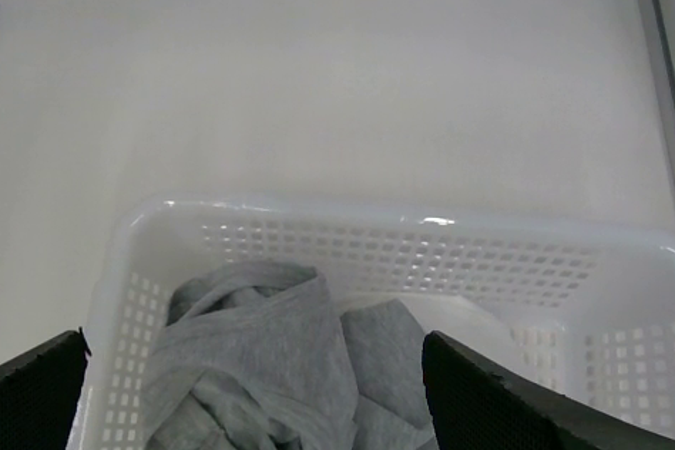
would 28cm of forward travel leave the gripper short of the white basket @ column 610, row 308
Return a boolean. false
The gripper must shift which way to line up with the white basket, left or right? right
